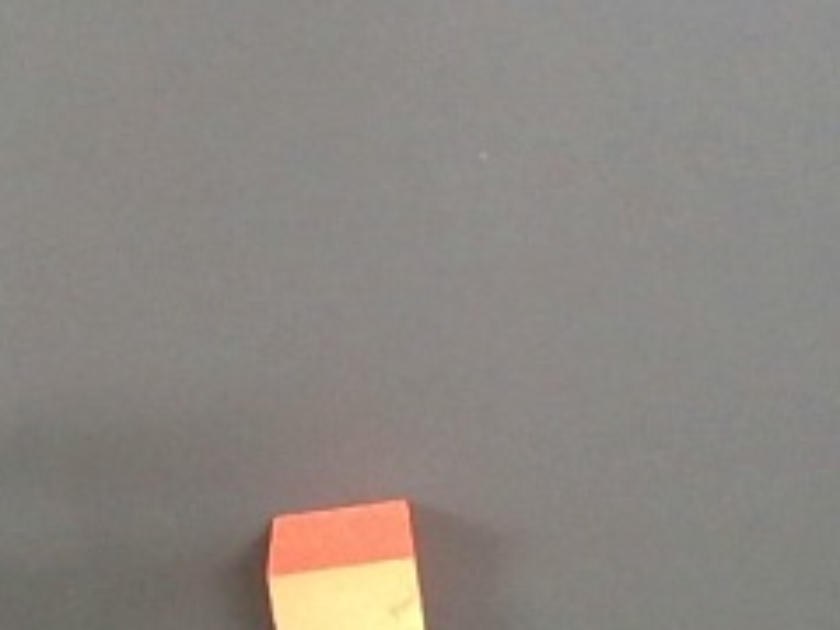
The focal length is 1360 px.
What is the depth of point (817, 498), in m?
0.594
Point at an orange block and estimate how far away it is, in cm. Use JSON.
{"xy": [341, 565], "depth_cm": 55.3}
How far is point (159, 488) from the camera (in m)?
0.602
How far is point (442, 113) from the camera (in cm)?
55.7
